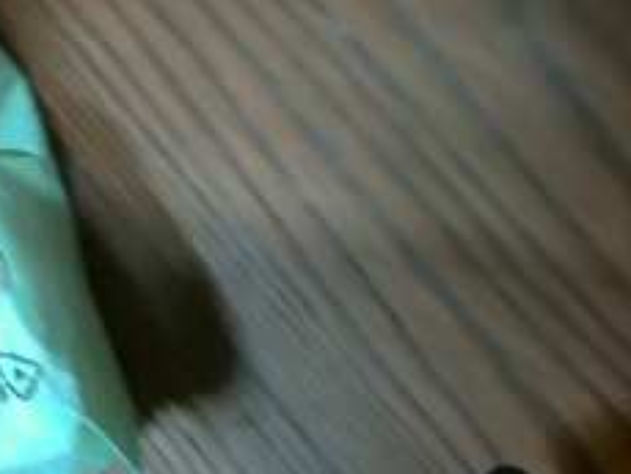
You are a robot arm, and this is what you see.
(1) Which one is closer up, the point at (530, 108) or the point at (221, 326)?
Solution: point at (530, 108)
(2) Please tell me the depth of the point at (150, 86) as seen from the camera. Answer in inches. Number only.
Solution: 5.8
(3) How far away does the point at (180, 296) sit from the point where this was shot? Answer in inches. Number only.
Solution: 6.1
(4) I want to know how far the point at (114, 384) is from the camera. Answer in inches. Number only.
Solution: 5.7
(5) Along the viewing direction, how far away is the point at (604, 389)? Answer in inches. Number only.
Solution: 5.4
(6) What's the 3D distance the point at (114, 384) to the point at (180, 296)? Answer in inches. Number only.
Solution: 0.8
